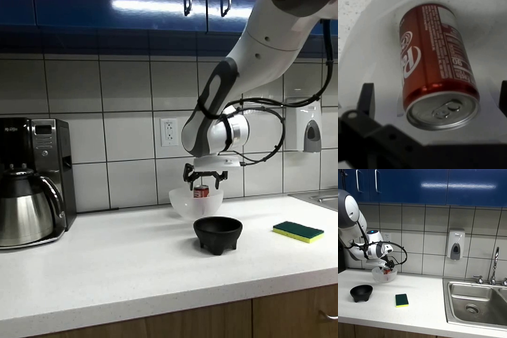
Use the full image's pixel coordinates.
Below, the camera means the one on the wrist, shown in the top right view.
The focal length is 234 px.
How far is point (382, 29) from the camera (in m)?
0.241
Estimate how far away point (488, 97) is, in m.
0.273
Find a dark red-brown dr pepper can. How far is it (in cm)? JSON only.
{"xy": [433, 48], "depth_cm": 17.9}
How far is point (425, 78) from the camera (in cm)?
16.4
